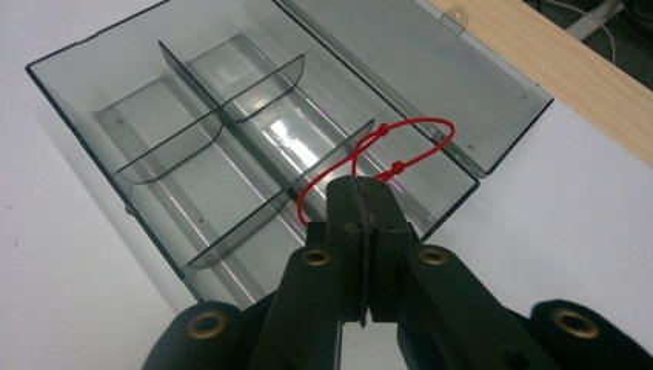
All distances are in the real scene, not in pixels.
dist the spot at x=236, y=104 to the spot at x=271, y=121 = 1.0 inches.
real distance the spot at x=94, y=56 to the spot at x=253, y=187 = 4.2 inches.
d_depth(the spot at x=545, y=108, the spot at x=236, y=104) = 1.4 inches.
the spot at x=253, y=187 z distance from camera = 7.4 inches.
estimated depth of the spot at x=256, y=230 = 6.9 inches.
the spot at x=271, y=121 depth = 8.0 inches.
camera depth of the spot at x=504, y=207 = 7.7 inches.
